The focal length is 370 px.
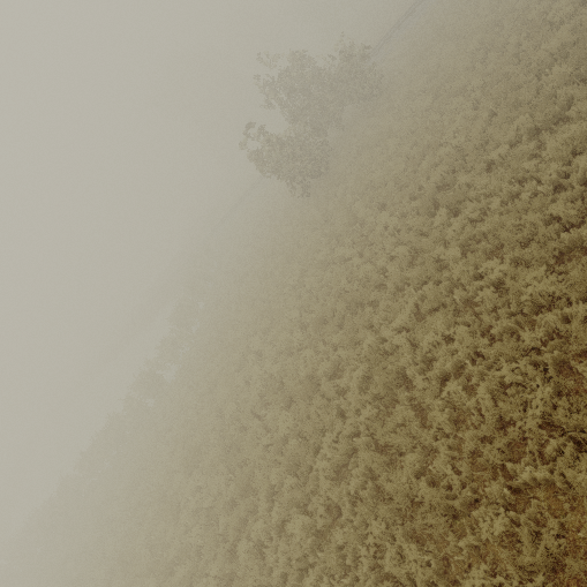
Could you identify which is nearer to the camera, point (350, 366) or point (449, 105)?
point (350, 366)

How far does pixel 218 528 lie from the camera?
12.2m

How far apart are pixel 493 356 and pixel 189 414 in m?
14.7

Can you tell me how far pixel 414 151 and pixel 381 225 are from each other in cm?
408

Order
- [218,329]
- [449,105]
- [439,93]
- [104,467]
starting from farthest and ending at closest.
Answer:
[104,467], [218,329], [439,93], [449,105]

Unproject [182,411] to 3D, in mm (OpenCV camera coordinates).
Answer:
(-5825, 6106, 19618)

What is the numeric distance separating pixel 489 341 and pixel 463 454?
8.12ft

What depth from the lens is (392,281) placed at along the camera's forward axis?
11669mm

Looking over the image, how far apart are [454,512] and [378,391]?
307 cm

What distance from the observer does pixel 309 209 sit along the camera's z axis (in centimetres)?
2177

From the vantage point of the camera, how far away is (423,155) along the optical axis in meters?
15.1

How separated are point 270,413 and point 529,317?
8.61 m

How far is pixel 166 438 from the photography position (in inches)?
747

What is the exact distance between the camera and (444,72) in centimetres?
1746

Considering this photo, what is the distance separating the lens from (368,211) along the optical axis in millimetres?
15554

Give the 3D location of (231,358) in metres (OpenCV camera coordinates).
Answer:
(-3.09, 3.13, 18.36)

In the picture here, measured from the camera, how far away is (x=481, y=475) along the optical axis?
6984mm

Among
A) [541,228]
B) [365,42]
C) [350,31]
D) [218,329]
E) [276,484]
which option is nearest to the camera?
[541,228]

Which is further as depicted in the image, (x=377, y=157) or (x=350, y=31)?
(x=350, y=31)

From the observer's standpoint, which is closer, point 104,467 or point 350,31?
point 104,467

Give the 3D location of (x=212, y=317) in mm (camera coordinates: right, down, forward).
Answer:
(-5347, 1530, 24369)
